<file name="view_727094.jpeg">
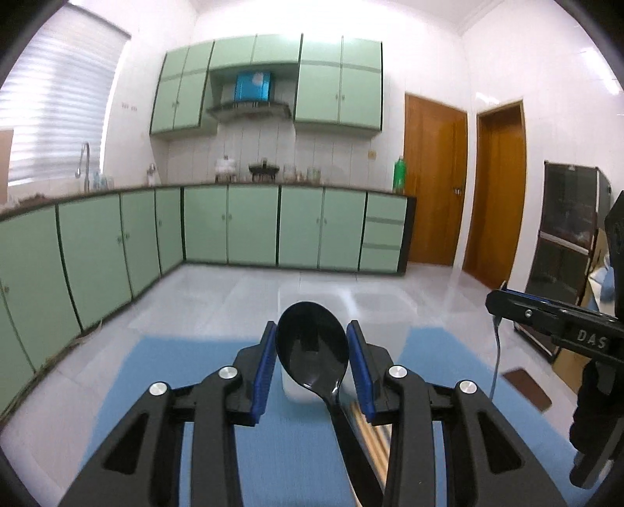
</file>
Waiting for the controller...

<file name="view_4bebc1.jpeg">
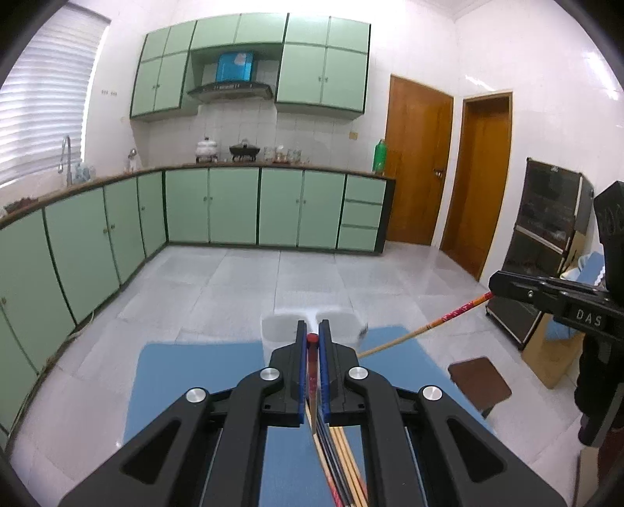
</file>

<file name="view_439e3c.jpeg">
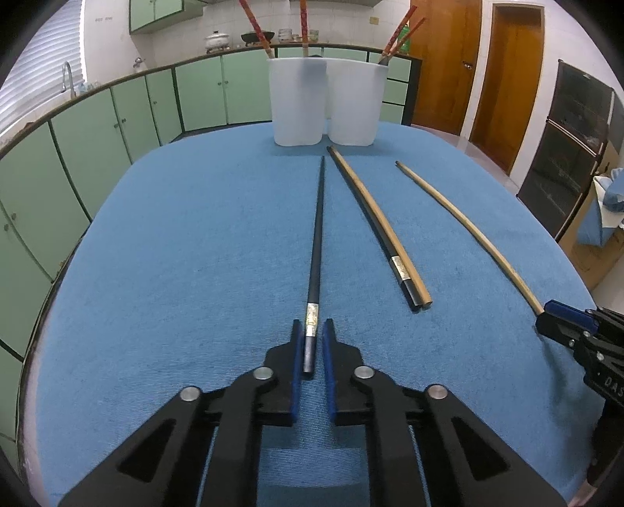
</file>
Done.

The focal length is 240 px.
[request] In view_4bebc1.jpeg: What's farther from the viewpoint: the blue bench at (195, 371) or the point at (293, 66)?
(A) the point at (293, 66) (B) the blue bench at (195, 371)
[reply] A
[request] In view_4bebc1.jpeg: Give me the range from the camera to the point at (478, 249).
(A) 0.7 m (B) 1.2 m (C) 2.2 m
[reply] C
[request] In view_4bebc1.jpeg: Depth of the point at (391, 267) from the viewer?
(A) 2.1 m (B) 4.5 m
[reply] A
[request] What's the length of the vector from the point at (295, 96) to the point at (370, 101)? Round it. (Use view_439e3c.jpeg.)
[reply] 0.1 m
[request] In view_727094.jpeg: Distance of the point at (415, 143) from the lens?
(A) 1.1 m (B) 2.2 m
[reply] B
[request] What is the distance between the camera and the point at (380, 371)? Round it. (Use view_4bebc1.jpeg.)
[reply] 0.4 m
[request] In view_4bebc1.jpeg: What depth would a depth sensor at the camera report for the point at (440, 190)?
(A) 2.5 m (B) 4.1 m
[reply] A
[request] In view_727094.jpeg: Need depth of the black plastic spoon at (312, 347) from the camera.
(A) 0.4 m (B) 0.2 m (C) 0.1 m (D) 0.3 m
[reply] C
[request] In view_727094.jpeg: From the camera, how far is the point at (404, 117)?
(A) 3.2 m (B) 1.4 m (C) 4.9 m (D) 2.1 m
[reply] D
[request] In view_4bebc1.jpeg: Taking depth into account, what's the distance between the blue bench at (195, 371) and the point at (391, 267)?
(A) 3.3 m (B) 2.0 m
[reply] B
